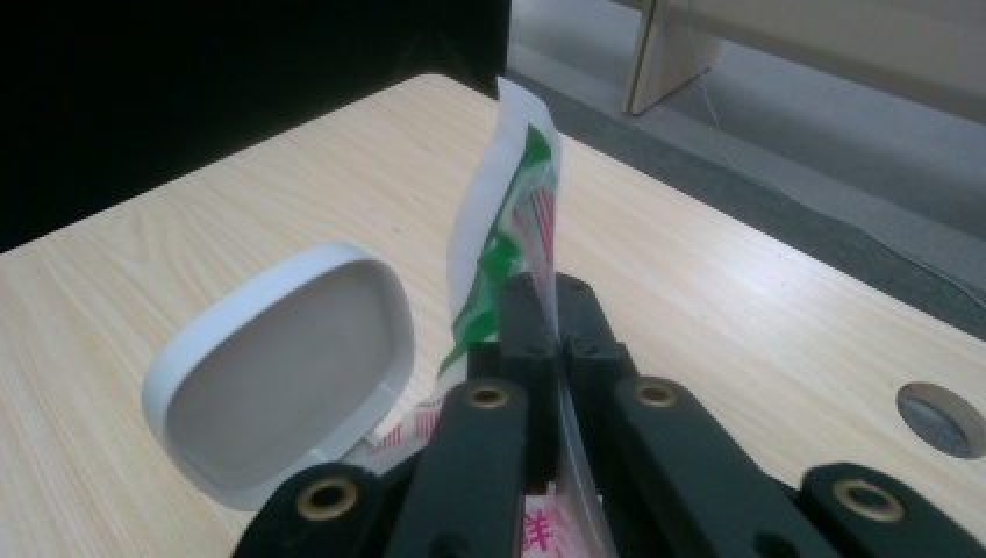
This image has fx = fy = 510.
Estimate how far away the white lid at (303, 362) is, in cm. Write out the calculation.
Actual size ≈ 7.5 cm
Edges: (165, 452), (405, 297)
Size in pixels = √((405 - 165)² + (452 - 297)²) = 286 px
Depth = focal length × actual size / size in pixels = 510 × 7.5 / 286 = 13.4 cm
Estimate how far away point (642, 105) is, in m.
1.71
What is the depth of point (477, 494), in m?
0.05
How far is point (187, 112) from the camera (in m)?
0.67
